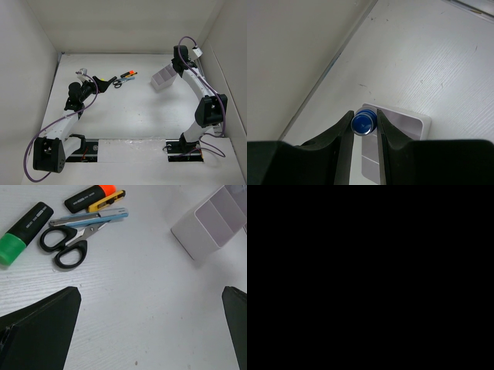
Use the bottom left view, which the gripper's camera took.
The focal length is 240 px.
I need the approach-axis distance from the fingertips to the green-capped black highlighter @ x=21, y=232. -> 13.4 centimetres.
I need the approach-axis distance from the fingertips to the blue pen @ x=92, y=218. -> 21.6 centimetres.
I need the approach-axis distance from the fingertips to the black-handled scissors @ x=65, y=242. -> 15.7 centimetres.
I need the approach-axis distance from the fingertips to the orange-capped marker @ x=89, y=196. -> 25.0 centimetres.
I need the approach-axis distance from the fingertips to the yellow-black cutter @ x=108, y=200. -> 27.2 centimetres.
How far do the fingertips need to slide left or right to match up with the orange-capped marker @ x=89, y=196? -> 10.7 centimetres to the left.
